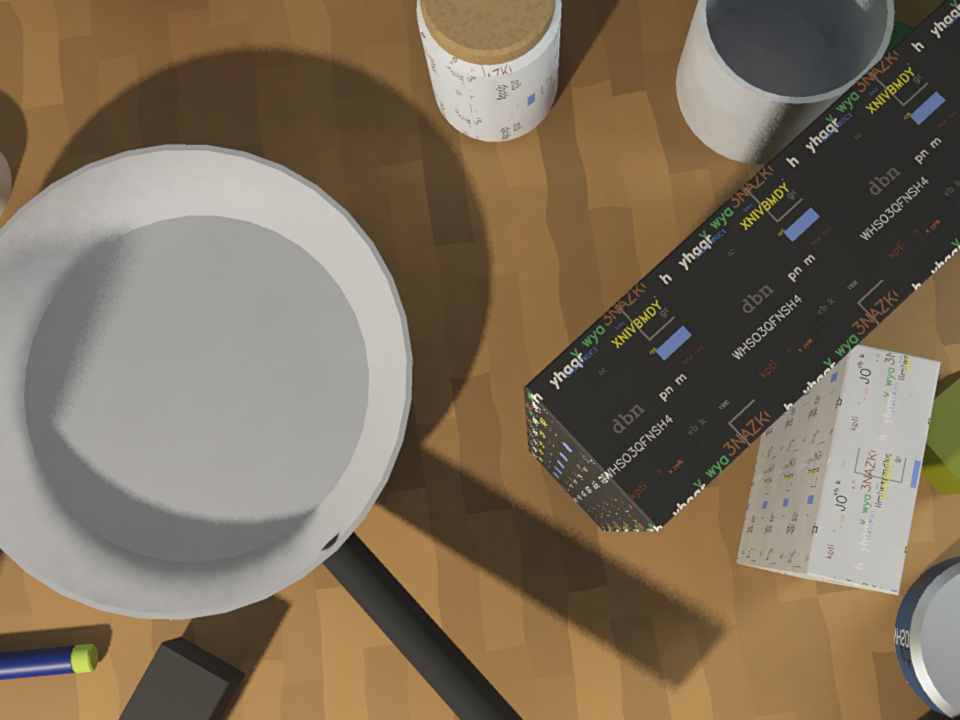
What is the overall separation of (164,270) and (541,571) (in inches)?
10.17

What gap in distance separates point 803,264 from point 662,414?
61mm

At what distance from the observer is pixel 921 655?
606mm

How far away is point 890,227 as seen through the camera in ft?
1.22

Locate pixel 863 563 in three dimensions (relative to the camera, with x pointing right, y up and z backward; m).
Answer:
(0.146, -0.078, -0.481)

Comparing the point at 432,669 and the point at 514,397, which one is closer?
the point at 432,669

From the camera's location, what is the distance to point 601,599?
0.65 meters

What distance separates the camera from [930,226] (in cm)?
37.2

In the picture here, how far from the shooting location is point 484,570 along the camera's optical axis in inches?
25.80

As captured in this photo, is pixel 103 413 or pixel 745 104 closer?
pixel 745 104

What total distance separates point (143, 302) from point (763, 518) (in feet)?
1.12

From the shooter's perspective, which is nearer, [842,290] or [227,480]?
[842,290]

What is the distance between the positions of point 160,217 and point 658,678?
14.15 inches

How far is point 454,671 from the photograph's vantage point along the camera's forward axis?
0.59 meters

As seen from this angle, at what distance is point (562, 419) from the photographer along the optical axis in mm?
369

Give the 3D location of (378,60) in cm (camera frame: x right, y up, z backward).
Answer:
(-5.6, 16.5, -69.5)

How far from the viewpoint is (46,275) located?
67.2cm
